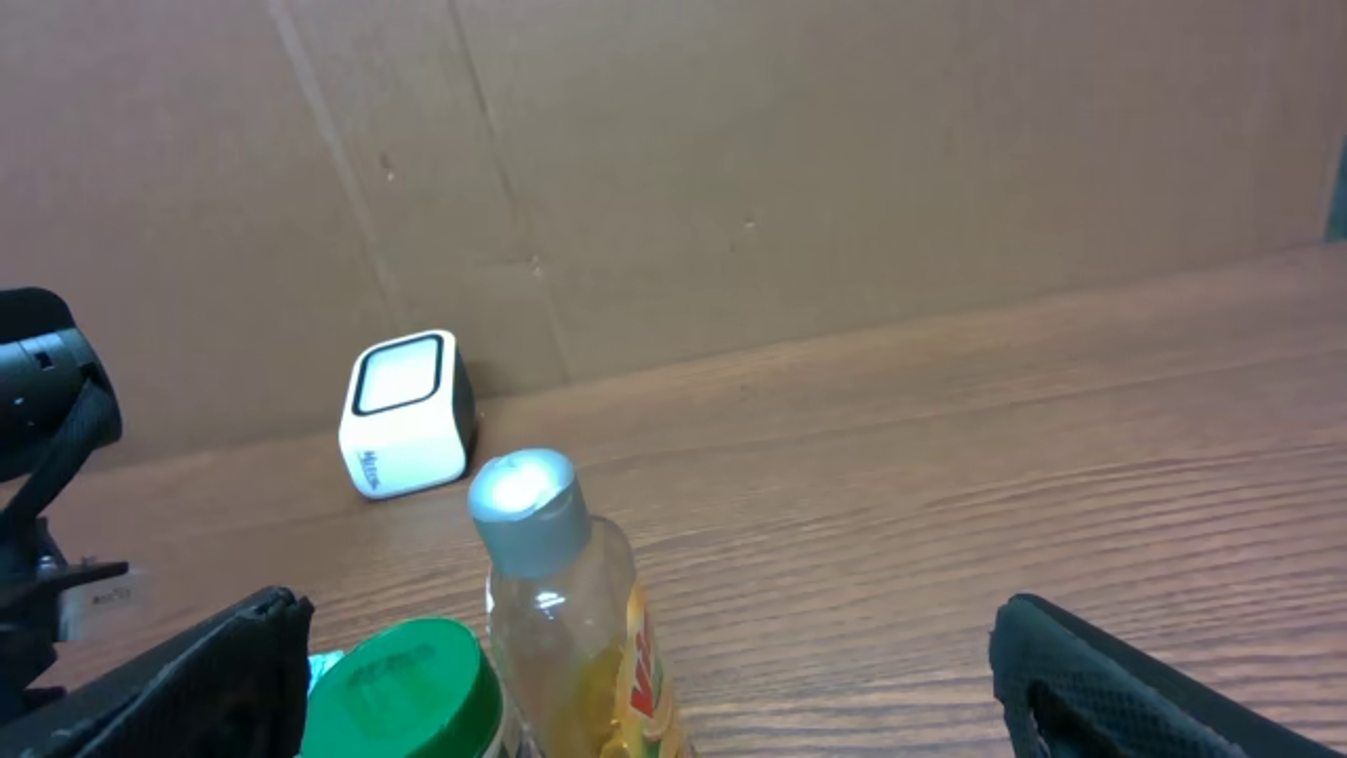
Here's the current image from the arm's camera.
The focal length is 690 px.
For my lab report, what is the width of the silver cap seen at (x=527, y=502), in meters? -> about 0.029 meters
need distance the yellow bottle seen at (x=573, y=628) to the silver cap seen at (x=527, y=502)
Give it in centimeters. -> about 4.1 centimeters
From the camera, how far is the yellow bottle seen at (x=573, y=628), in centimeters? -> about 19.3 centimeters
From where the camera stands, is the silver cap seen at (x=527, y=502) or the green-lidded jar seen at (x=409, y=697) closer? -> the silver cap
